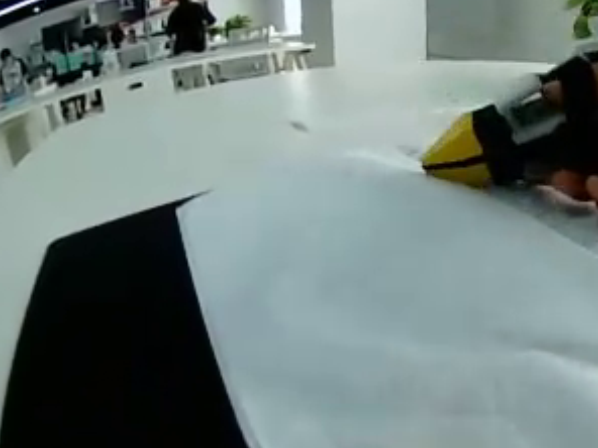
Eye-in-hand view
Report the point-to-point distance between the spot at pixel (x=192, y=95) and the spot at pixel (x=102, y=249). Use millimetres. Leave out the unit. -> 660
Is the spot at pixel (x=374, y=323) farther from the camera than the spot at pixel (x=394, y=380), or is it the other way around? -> spot at pixel (x=374, y=323)
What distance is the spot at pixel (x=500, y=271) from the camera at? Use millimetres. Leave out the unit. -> 187
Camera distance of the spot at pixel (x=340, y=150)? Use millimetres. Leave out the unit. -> 397
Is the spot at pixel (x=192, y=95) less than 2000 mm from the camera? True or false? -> True
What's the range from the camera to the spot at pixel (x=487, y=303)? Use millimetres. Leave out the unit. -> 170
